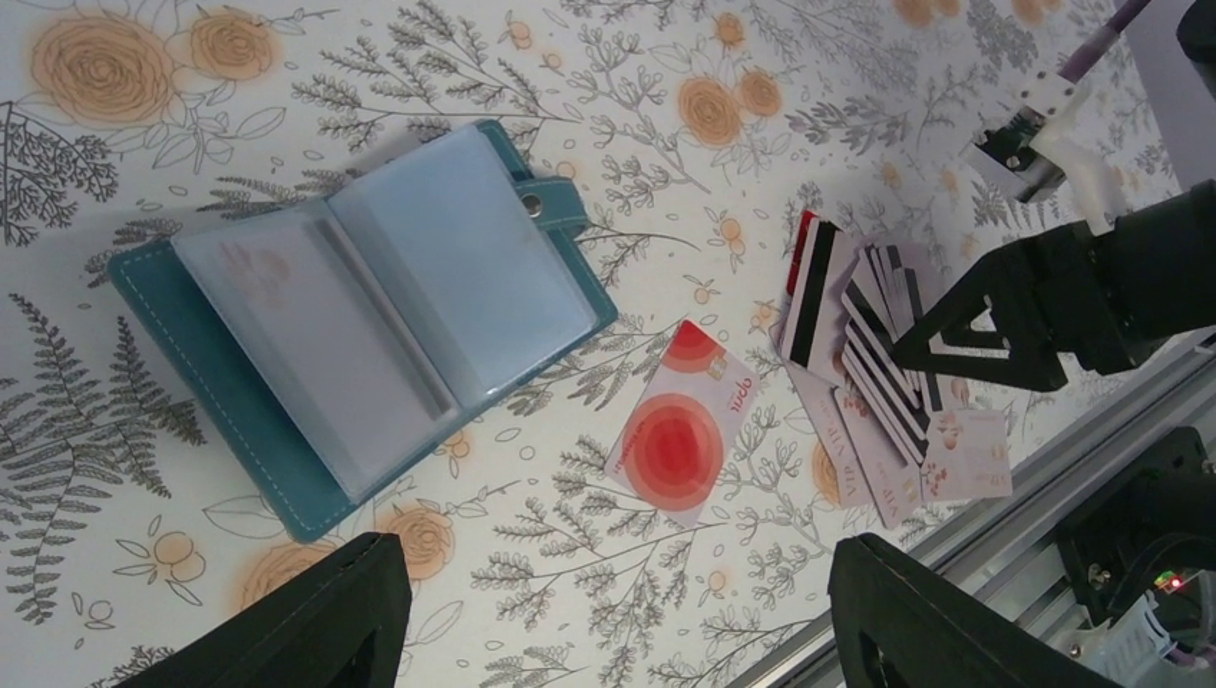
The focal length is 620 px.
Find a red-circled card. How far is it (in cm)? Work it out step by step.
Pixel: (690, 414)
Opposite edges: (646, 501), (724, 351)
Size in pixels = sqrt((724 - 646)**2 + (501 - 351)**2) = 169 px
Actual size ~ 8.4 cm
Depth = focal length * actual size / size in pixels = 620 * 8.4 / 169 = 30.8 cm
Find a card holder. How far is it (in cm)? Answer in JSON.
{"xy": [255, 407], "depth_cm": 18.9}
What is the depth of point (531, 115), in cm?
28.4
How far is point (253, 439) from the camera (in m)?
0.188
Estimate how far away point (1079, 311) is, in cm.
26.2
